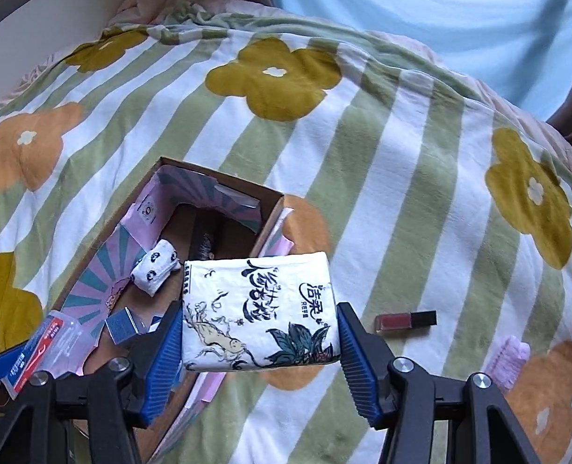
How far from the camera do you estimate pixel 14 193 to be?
357mm

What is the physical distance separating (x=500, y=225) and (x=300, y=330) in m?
0.419

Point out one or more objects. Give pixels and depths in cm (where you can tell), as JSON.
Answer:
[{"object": "cardboard box", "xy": [268, 215]}, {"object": "tissue pack", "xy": [260, 314], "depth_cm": 10.5}]

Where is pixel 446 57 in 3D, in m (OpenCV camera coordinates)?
(0.545, -0.564, 0.699)

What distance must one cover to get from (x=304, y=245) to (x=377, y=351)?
0.298 meters

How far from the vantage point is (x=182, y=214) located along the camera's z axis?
0.390 meters

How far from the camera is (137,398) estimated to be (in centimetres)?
5.9

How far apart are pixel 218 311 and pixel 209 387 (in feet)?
0.749

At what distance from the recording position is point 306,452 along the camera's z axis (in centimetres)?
26.6

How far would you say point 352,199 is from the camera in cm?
40.8

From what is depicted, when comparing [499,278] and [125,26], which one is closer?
[499,278]

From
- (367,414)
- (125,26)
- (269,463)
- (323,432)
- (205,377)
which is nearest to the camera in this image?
(367,414)

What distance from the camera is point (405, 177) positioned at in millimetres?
400

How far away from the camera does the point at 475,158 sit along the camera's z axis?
42.4 cm

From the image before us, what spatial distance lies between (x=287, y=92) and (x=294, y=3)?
0.633m

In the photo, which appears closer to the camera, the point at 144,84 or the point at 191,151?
the point at 191,151

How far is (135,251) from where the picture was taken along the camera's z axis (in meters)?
0.326

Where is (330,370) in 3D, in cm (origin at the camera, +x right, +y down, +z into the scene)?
(5.7, 16.6, 31.4)
